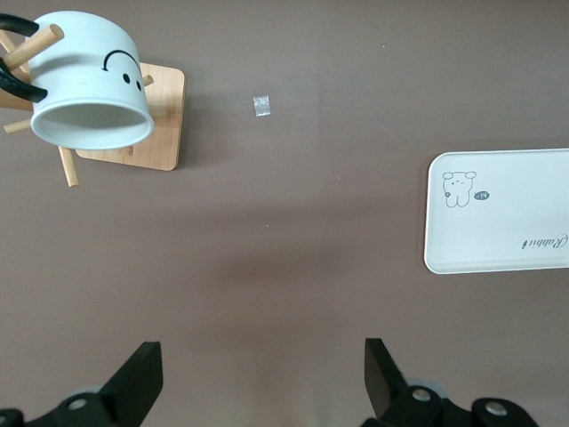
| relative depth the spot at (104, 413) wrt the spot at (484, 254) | -530 millimeters |
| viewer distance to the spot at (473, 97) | 570 millimeters |
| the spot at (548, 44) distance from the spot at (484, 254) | 364 millimeters |
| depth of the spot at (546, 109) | 581 millimeters |
